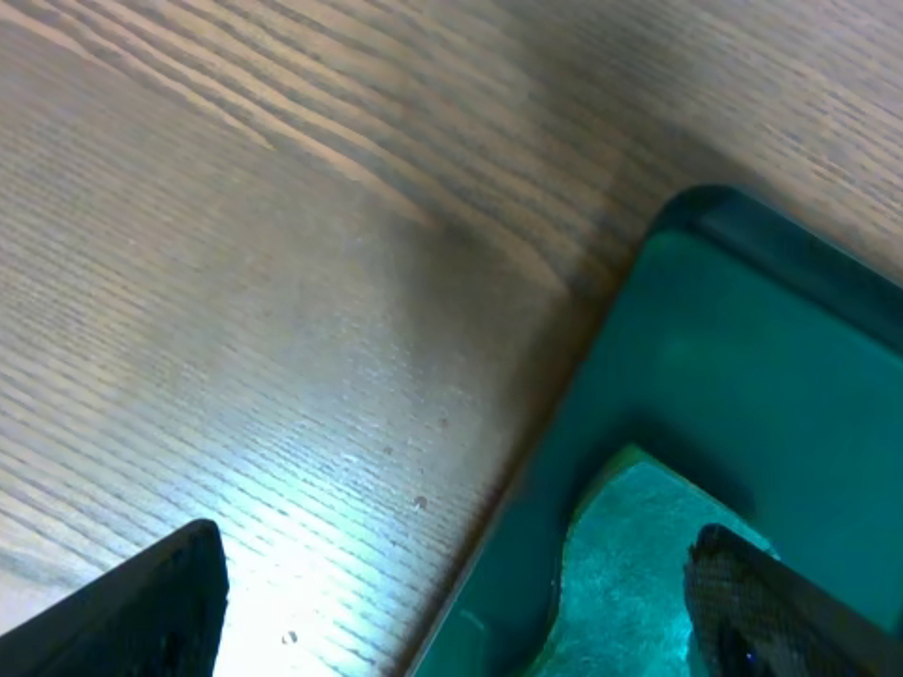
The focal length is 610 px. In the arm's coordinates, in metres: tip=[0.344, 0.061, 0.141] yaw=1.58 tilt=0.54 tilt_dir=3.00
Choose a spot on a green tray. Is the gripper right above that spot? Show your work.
Green tray: at (832, 405)
Going straight down, the gripper lands at: (420, 452)
Error right in the image ≈ 0.174 m
Error up in the image ≈ 0.020 m
Image right, in the arm's axes = (cos(yaw), sin(yaw)) = (cos(1.58), sin(1.58)) = (-0.009, 1.000)
Image up, in the arm's axes = (-sin(yaw), cos(yaw)) = (-1.000, -0.009)
Move = error right × image right + error up × image up = 0.174 × (-0.009, 1.000) + 0.020 × (-1.000, -0.009) = (-0.022, 0.174) m
Target = tip + move = (0.344, 0.061) + (-0.022, 0.174) = (0.322, 0.235) m
Length of the move = √((-0.022)² + 0.174²) = 0.175 m
Lined up (within 0.02 m)? 0.175 ≥ 0.02, so no
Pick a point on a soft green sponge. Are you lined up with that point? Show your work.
Soft green sponge: at (623, 623)
Going straight down, the gripper lands at: (420, 452)
Error right in the image ≈ 0.074 m
Error up in the image ≈ -0.059 m
Image right, in the arm's axes = (cos(yaw), sin(yaw)) = (cos(1.58), sin(1.58)) = (-0.009, 1.000)
Image up, in the arm's axes = (-sin(yaw), cos(yaw)) = (-1.000, -0.009)
Move = error right × image right + error up × image up = 0.074 × (-0.009, 1.000) + (-0.059) × (-1.000, -0.009) = (0.058, 0.075) m
Target = tip + move = (0.344, 0.061) + (0.058, 0.075) = (0.402, 0.136) m
Length of the move = √(0.058² + 0.075²) = 0.095 m
Lined up (within 0.02 m)? 0.095 ≥ 0.02, so no
